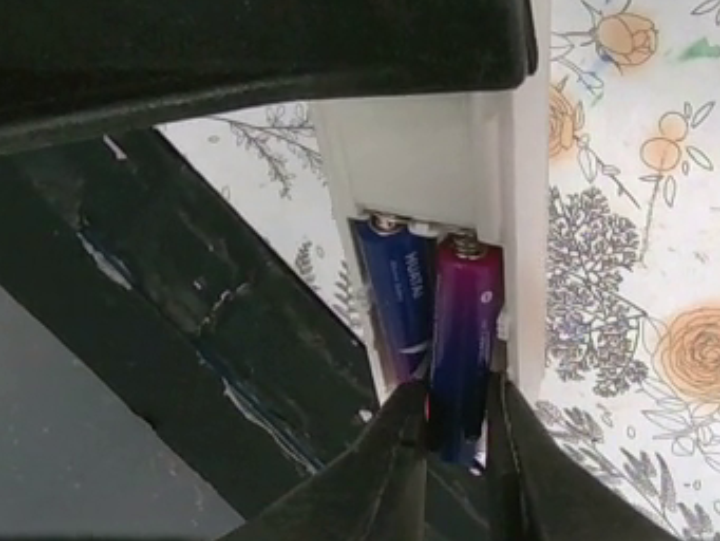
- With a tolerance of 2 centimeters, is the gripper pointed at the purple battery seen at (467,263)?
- No
